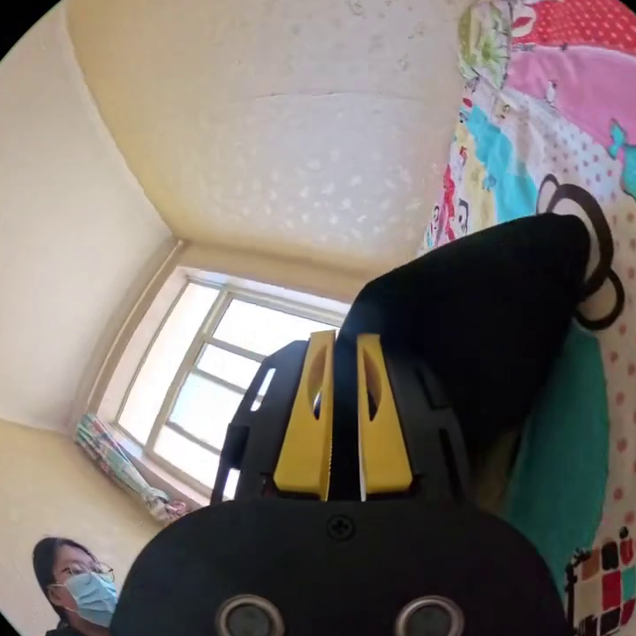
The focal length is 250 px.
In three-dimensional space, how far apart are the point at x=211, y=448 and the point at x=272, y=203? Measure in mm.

2006 mm

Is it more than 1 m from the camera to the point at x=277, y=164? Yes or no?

yes

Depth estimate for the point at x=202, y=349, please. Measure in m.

2.278 m

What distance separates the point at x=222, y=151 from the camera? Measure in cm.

144.5 cm

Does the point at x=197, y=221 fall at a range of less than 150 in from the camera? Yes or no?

yes

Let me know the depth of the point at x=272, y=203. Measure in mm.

1759 mm

